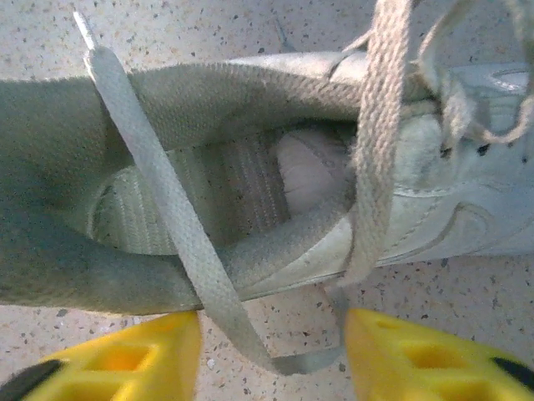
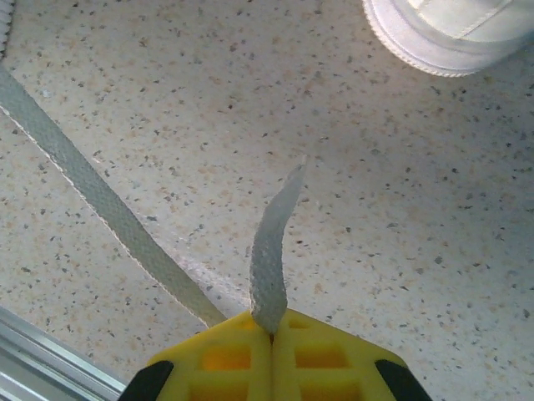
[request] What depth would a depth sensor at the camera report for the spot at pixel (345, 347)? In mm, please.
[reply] 68 millimetres from the camera.
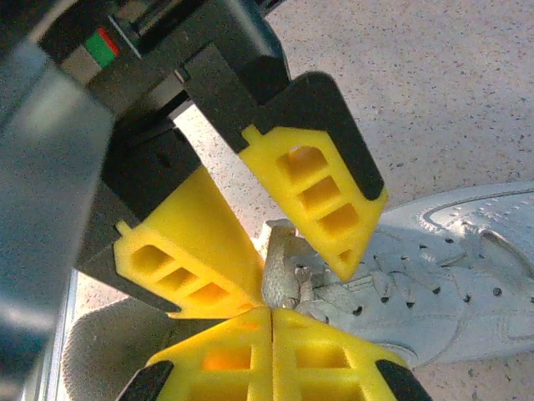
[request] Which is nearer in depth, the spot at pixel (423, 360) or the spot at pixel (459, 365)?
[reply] The spot at pixel (423, 360), it seems.
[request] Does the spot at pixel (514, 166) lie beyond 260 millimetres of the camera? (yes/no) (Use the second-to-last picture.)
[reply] No
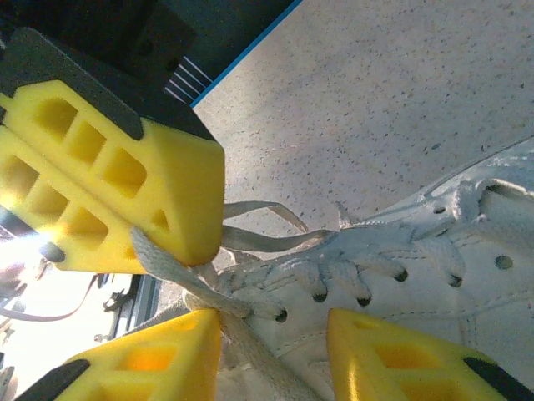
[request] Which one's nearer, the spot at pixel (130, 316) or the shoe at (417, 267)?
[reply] Looks like the shoe at (417, 267).
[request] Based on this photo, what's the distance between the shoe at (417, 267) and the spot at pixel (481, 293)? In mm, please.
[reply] My estimate is 17 millimetres.
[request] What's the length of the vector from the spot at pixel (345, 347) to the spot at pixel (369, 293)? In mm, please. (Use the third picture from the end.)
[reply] Roughly 107 millimetres.
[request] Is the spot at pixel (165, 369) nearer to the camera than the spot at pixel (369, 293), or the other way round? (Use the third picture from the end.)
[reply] The spot at pixel (165, 369) is closer.
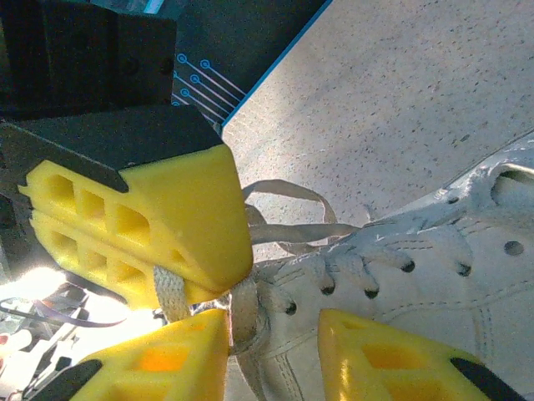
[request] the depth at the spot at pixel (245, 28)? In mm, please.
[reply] 570 millimetres or so.
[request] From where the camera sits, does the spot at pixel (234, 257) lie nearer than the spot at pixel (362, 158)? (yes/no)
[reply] Yes
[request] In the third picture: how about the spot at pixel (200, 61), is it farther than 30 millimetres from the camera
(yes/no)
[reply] Yes
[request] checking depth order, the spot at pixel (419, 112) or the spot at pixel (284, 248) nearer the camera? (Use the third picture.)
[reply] It's the spot at pixel (284, 248).
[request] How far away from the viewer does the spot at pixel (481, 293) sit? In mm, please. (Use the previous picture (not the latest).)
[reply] Roughly 87 millimetres from the viewpoint.
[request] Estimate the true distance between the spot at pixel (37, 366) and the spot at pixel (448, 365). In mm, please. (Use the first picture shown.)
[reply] 83 millimetres or so.
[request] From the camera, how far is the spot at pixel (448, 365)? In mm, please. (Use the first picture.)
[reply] The camera is 68 millimetres from the spot at pixel (448, 365).
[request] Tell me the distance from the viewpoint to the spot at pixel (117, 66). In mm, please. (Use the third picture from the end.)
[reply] The depth is 66 millimetres.
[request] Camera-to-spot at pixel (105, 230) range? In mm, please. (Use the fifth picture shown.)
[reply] Its depth is about 88 millimetres.
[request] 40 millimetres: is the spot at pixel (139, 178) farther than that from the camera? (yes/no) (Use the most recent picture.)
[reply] Yes
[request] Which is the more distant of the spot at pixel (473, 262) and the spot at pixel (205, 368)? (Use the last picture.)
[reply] That's the spot at pixel (473, 262).
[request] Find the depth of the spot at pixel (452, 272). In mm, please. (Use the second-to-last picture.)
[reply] The depth is 90 millimetres.
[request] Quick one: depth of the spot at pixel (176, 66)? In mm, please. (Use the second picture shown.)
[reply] Maybe 162 millimetres.
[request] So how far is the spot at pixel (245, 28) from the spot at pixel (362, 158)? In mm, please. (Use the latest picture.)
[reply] Looks like 428 millimetres.
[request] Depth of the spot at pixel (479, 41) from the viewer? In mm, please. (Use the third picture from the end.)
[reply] It's 286 millimetres away.
